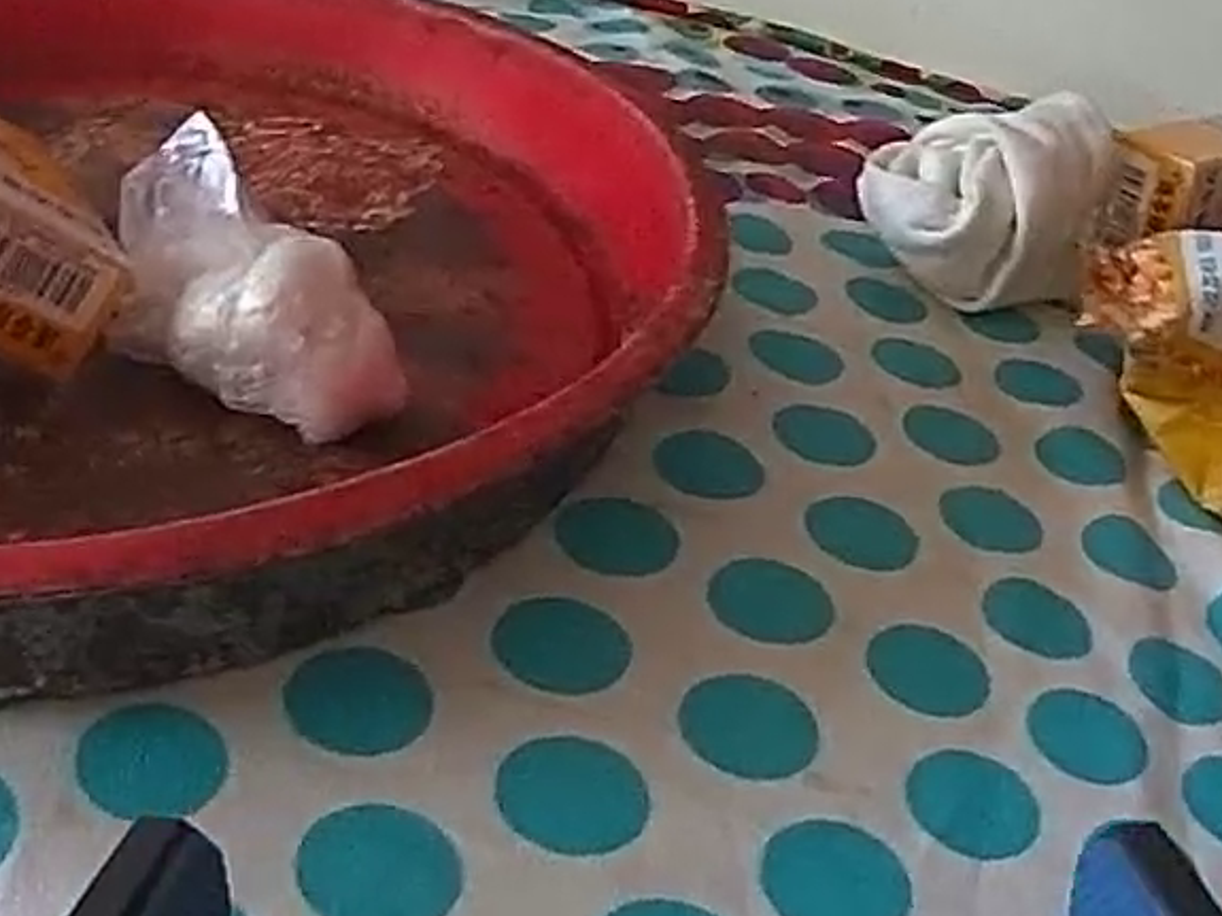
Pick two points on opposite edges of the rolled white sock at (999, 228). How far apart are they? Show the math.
Real size ≈ 5.6 cm
Edge pixels: (975, 112), (1016, 307)
Size in the image = sqrt((1016 - 975)^2 + (307 - 112)^2) = 199 px
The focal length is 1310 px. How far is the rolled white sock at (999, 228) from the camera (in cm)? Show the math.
Depth = focal length * real size / size in the image = 1310 * 5.6 / 199 = 36.9 cm
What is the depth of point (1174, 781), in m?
0.22
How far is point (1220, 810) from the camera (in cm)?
21.8
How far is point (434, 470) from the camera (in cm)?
19.8
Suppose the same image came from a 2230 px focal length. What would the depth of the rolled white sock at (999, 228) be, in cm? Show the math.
Depth = focal length * real size / size in the image = 2230 * 5.6 / 199 = 62.8 cm
